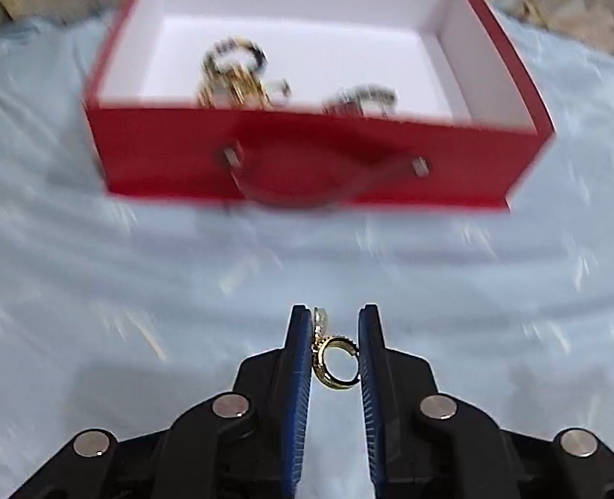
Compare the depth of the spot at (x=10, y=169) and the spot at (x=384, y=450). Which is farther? the spot at (x=10, y=169)
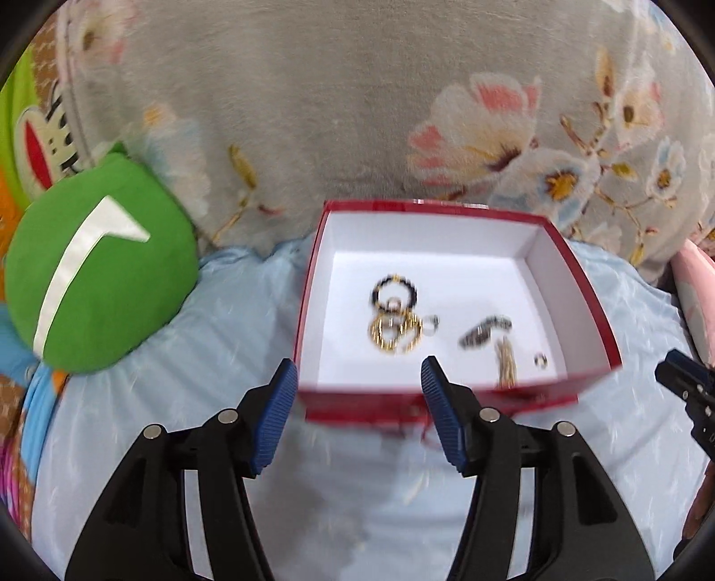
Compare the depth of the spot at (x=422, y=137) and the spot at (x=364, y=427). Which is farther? the spot at (x=422, y=137)
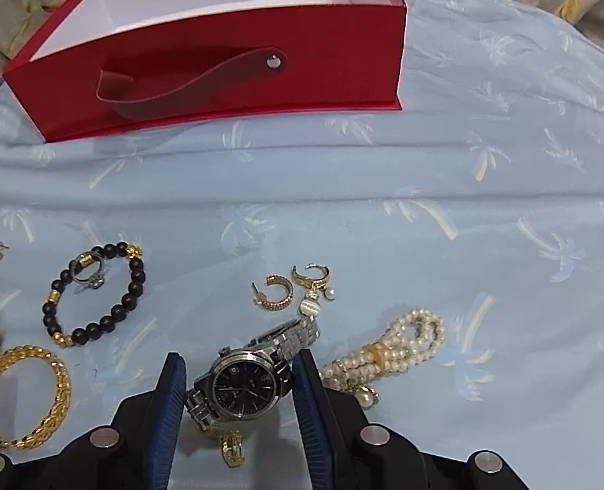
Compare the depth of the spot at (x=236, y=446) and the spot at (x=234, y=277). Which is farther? the spot at (x=234, y=277)
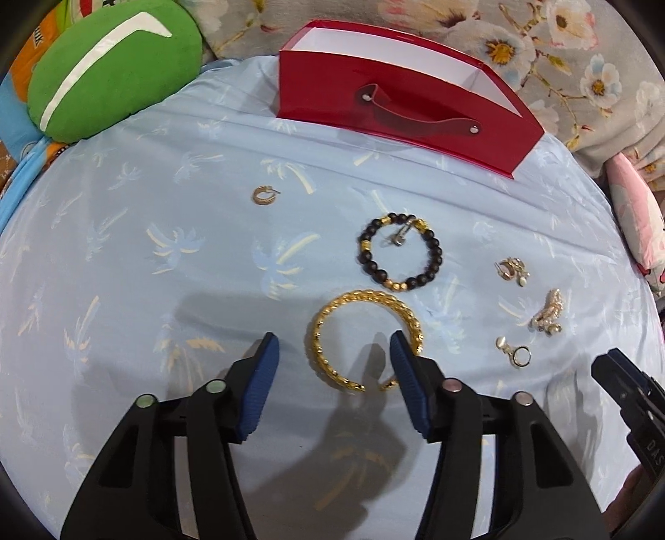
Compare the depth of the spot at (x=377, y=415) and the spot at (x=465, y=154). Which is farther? the spot at (x=465, y=154)
